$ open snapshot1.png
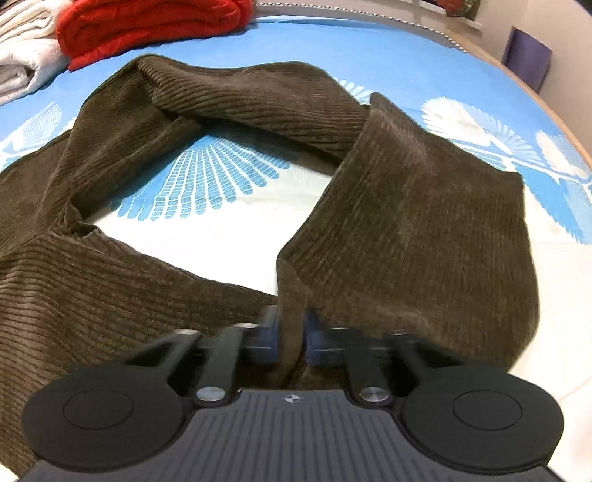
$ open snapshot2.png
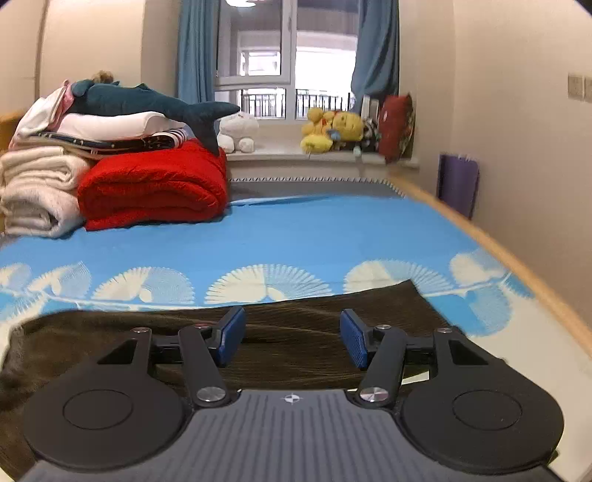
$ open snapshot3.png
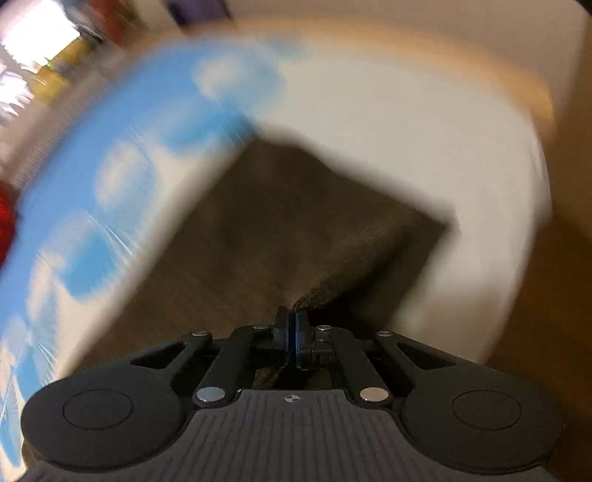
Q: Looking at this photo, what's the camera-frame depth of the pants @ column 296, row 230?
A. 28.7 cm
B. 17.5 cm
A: A
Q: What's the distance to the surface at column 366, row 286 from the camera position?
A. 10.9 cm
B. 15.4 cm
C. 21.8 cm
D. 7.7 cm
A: C
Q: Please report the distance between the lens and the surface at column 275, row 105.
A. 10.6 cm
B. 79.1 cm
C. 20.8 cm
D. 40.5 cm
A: D
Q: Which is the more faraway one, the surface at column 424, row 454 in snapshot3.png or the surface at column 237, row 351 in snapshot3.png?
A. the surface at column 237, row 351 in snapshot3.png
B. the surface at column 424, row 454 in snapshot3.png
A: A
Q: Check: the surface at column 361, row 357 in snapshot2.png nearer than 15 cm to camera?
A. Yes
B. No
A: A
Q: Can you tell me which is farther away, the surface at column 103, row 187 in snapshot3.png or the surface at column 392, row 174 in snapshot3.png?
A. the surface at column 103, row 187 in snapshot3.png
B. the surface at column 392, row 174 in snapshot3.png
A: A
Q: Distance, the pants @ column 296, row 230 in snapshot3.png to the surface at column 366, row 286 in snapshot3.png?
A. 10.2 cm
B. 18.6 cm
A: A
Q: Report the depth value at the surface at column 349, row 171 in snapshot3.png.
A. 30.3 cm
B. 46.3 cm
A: A
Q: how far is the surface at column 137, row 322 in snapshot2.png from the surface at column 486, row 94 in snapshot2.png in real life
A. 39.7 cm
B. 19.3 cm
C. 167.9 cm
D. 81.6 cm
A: C
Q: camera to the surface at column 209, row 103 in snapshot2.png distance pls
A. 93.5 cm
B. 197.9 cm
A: A
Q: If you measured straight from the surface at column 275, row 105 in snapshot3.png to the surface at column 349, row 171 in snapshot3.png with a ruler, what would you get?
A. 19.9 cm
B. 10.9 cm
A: A
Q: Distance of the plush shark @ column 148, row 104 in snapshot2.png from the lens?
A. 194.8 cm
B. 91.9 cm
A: B
